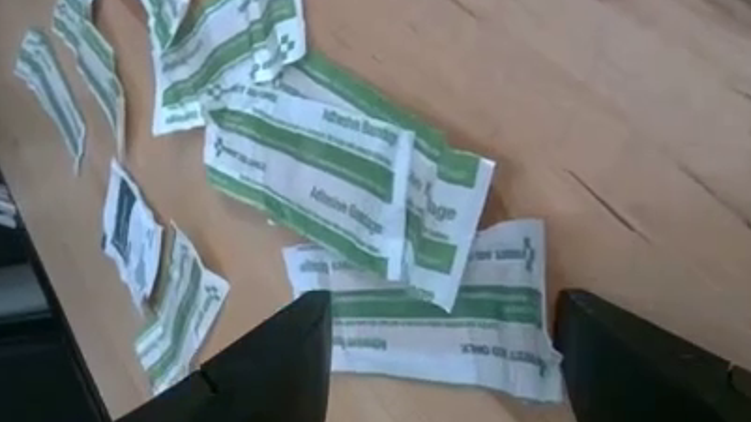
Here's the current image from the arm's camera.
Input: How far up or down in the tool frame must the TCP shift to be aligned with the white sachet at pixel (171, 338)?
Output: 7.9 centimetres down
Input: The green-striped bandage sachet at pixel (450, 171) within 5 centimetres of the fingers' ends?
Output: yes
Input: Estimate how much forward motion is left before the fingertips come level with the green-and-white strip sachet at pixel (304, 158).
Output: 5.7 centimetres
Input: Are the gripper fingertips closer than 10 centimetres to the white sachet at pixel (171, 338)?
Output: no
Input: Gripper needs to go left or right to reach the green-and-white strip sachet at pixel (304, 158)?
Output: left
